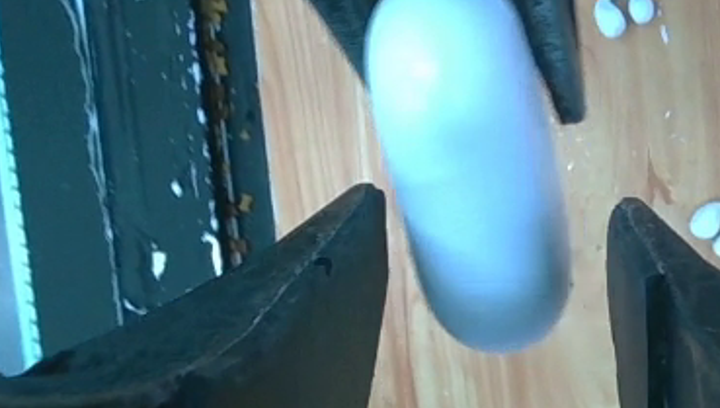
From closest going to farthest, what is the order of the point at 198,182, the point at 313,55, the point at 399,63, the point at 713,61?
the point at 399,63
the point at 713,61
the point at 313,55
the point at 198,182

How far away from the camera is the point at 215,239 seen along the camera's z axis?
1.593ft

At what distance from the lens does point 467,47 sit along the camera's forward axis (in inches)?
5.06

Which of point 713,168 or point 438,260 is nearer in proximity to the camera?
point 438,260

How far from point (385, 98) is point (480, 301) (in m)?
0.036

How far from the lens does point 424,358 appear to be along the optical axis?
0.455 meters

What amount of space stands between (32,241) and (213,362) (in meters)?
0.470

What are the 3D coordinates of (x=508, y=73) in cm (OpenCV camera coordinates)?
(2.4, -2.1, 13.1)

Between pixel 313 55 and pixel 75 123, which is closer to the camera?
pixel 313 55

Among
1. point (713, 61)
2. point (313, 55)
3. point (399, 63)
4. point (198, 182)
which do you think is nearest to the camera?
point (399, 63)

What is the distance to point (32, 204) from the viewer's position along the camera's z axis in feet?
1.692

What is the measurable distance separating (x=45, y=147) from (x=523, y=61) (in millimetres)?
421

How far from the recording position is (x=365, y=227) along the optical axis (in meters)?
0.134

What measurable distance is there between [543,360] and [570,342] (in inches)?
0.68

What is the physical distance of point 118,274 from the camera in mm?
507

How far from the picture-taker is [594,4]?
386mm

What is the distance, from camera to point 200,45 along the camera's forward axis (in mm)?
468

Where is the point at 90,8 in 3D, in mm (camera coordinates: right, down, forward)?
(-143, -107, 480)

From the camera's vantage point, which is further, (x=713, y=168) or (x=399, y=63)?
(x=713, y=168)

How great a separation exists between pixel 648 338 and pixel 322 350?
0.039 metres

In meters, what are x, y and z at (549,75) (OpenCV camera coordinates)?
(0.034, -0.023, 0.145)

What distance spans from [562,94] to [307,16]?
0.307m

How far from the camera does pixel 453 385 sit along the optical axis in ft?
1.483
